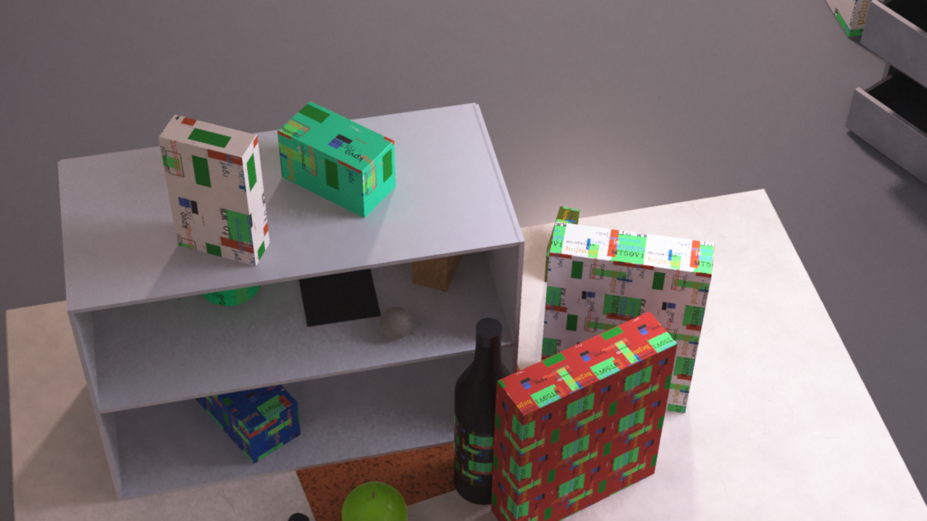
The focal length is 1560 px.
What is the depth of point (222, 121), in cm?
337.2
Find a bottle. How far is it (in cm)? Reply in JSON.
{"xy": [478, 415], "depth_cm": 182.6}
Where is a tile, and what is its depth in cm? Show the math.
Location: (339, 297)
Edges: (303, 303), (375, 292)
Apparent span = √((375 - 303)² + (303 - 292)²) = 73 px
Real span ≈ 9.1 cm
Distance from the camera = focal length × real span / apparent span = 1560 × 9.1 / 73 = 194.5 cm
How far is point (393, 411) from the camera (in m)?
2.05
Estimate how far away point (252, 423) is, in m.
1.95
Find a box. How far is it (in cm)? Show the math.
Location: (626, 289)
Edges: (545, 306), (701, 328)
Apparent span = √((701 - 545)² + (328 - 306)²) = 158 px
Real span ≈ 19.5 cm
Distance from the camera = focal length × real span / apparent span = 1560 × 19.5 / 158 = 192.5 cm
